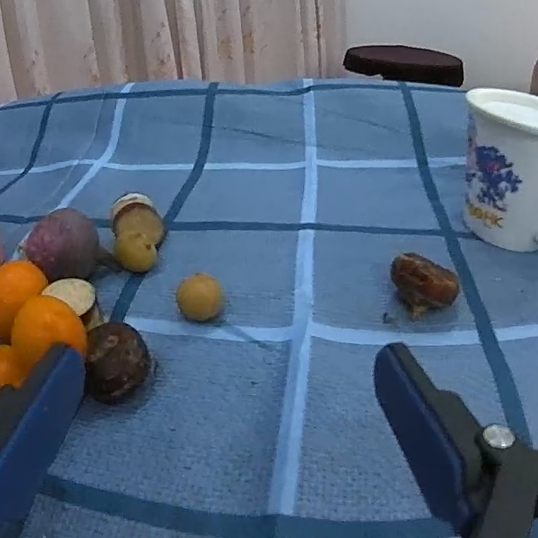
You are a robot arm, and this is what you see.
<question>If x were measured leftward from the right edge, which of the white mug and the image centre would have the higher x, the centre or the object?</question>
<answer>The centre.</answer>
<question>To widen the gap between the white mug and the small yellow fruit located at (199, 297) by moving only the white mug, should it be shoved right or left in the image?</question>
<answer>Right.</answer>
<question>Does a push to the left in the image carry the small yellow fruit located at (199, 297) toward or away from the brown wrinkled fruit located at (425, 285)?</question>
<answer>Away from.</answer>
